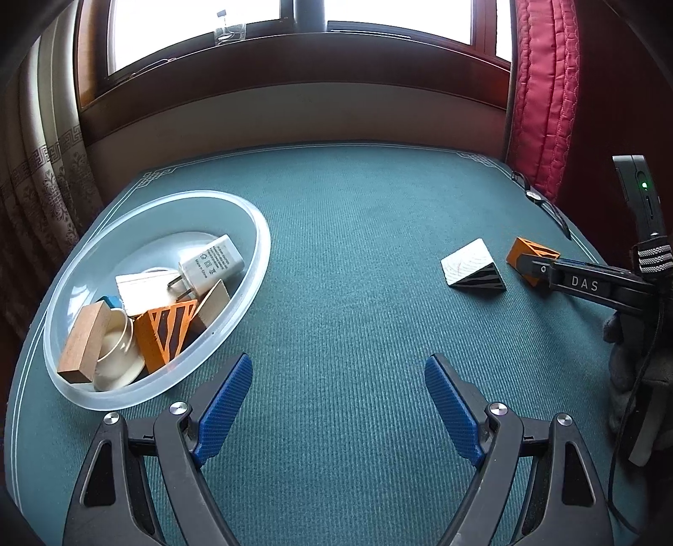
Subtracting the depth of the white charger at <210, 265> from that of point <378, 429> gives -5 cm.
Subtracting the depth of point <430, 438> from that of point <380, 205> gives 15 cm.
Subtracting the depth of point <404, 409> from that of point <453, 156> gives 29 cm.
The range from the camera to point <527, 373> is 13 cm.
